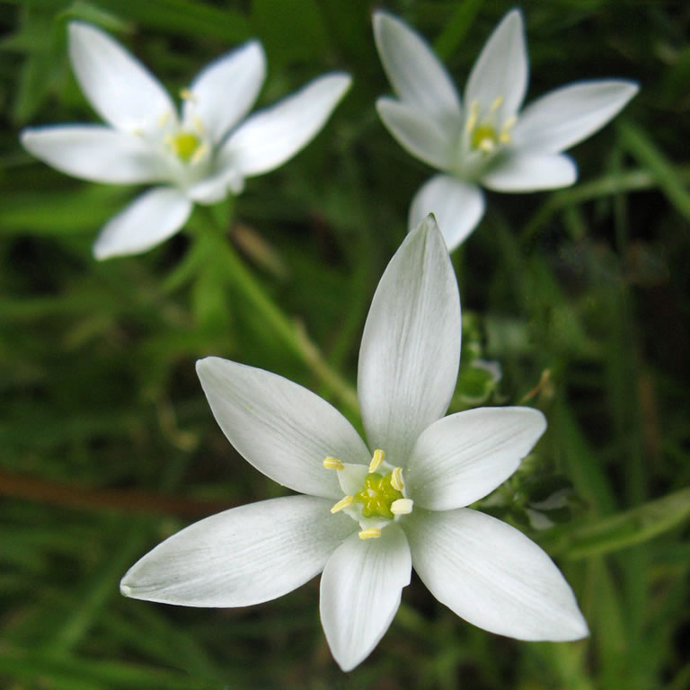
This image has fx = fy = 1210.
Can you tell whether the star of bethlehem flower at pixel 372,486 is broader than 0.01 m? (Y/N) Y
The white petal at pixel 410,344, length end to end? Around 0.019 m long.
How far should the jaws open to grab the white petal at pixel 410,344? About 0.008 m, judging by the image.
Find the distance between the flower center at pixel 371,493 and the camera. 0.098 m or so.
Camera distance of the white petal at pixel 410,344? It's 0.094 m away.
What depth does the camera see the star of bethlehem flower at pixel 372,486 at? The depth is 0.099 m.
